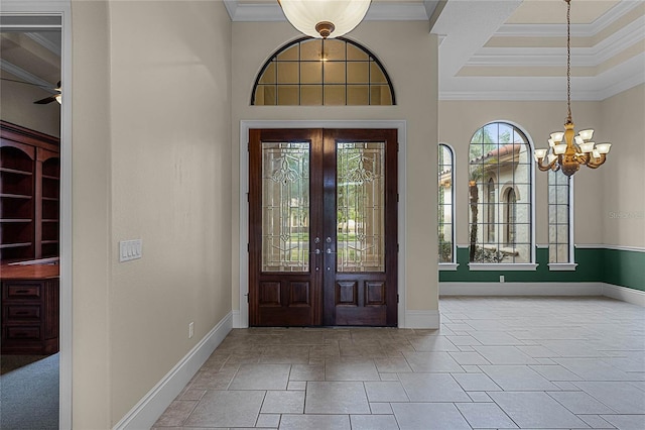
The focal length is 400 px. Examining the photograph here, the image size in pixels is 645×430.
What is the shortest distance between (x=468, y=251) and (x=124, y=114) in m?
6.02

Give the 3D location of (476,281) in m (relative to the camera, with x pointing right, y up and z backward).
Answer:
(2.66, -1.14, -6.90)

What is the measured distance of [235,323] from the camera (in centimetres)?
482

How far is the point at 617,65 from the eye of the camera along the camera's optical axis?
5.77m

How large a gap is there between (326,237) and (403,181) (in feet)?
3.77

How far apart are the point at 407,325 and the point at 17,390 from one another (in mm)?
3769

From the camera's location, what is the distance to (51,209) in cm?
607

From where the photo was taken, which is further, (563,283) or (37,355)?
(563,283)

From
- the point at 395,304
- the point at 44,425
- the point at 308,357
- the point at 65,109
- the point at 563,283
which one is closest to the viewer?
the point at 65,109

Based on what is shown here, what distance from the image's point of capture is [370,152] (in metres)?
4.83

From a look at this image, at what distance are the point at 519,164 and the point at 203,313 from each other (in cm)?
600

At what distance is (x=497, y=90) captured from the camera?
6785 millimetres

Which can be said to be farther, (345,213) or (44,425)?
(345,213)

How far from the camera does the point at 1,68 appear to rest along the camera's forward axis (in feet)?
16.1

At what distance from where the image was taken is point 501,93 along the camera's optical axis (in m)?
6.84

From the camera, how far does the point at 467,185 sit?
273 inches

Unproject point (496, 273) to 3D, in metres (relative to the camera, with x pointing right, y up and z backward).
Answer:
(3.01, -1.00, -6.91)

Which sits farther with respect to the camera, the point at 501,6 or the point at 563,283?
the point at 563,283

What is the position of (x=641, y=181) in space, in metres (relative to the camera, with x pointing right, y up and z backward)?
(4.88, 0.52, -6.11)

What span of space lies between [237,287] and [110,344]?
8.85 feet

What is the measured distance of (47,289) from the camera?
3.84 m

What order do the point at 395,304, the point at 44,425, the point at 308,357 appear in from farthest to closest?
the point at 395,304, the point at 308,357, the point at 44,425

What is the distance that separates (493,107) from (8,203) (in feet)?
24.7
